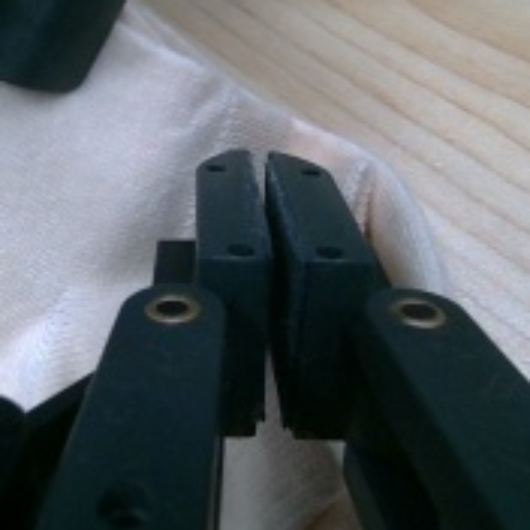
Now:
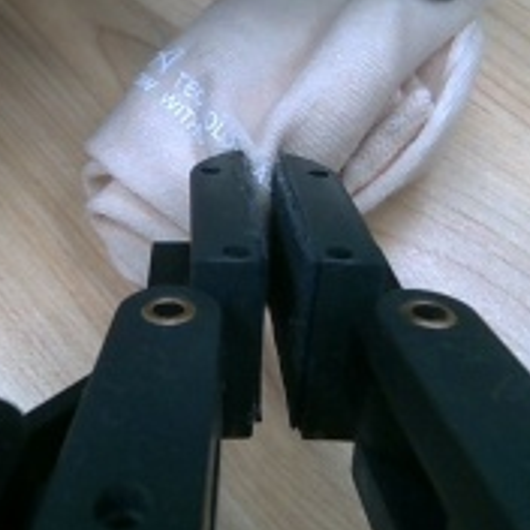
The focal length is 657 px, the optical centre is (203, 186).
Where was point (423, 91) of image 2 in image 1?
hidden
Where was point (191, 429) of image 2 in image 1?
on the gripper
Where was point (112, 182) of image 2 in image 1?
out of view
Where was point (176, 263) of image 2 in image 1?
on the gripper
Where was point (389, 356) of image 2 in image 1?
on the gripper
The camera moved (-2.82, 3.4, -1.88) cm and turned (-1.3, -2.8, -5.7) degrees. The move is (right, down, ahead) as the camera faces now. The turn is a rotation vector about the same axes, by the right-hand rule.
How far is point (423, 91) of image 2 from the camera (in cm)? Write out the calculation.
In image 1: hidden, so can't triangulate
Depth by eye ≈ 10.5 cm
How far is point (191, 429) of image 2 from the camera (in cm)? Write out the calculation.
In image 1: it moves with the camera, so can't triangulate
Depth by eye ≈ 5.2 cm
